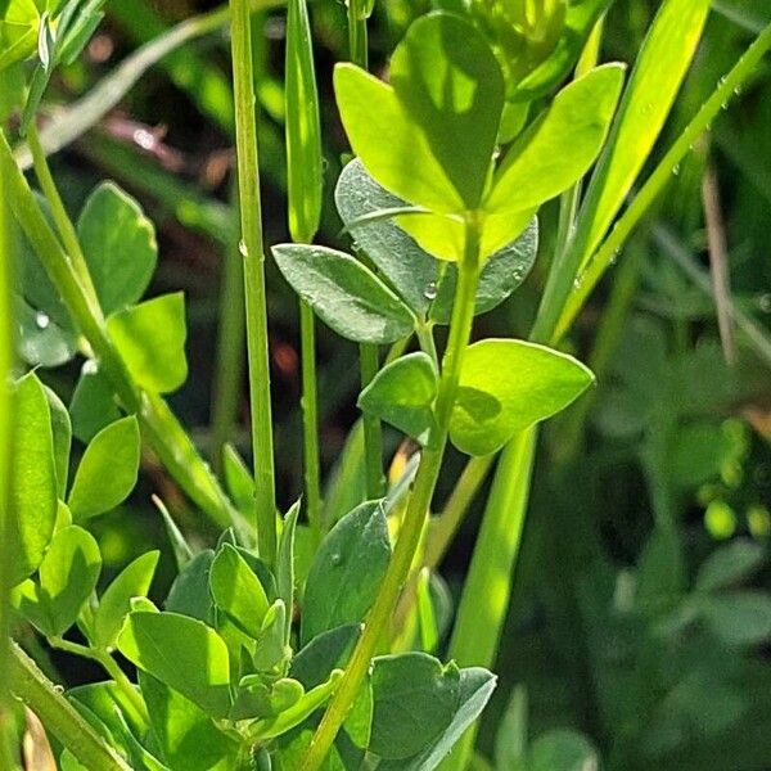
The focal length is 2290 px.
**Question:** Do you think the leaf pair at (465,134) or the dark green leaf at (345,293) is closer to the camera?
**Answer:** The leaf pair.

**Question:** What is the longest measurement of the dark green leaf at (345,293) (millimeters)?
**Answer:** Approx. 14 millimeters.

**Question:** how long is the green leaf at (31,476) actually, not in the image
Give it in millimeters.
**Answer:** Approx. 18 millimeters.

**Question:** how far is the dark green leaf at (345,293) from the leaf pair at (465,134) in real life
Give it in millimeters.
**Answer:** Approx. 31 millimeters.

